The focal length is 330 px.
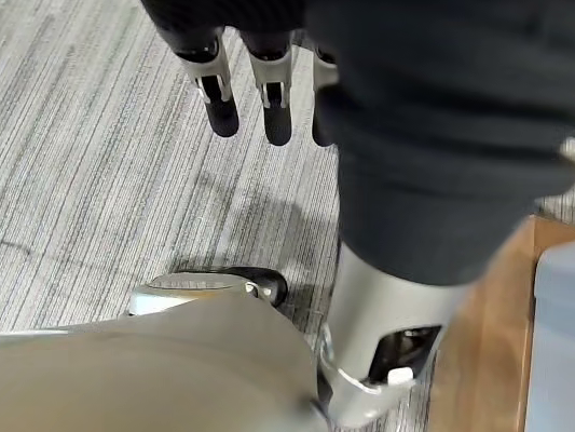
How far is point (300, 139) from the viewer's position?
0.615 meters

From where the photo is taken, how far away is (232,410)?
0.122 metres

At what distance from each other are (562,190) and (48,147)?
715mm

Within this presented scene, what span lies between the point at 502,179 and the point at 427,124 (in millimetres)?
17

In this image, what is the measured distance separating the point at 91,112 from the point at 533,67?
699 millimetres

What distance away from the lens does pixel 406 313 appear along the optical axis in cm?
8.0

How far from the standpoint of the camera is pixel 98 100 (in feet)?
2.021

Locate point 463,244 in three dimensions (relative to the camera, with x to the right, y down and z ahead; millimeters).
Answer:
(36, 6, 64)

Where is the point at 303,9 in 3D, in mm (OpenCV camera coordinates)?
(4, -43, 69)

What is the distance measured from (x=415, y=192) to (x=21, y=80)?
77.6 cm

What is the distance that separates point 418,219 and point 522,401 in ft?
1.449

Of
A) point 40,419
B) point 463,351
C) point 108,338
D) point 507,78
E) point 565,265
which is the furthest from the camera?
point 463,351

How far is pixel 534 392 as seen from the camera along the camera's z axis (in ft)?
1.121

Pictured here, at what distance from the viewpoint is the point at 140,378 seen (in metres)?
0.123

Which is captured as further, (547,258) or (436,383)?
(436,383)

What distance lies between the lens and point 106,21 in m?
0.647

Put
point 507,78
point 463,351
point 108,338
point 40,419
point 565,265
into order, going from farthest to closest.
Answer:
point 463,351 > point 565,265 > point 108,338 > point 40,419 > point 507,78

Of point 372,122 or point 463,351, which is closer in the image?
point 372,122

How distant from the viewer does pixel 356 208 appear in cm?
7.1

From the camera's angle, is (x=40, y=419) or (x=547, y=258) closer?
(x=40, y=419)

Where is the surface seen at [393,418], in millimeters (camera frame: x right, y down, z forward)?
(159, 304, 473)

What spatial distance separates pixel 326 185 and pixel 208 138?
0.229 meters

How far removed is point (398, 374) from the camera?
9.7cm
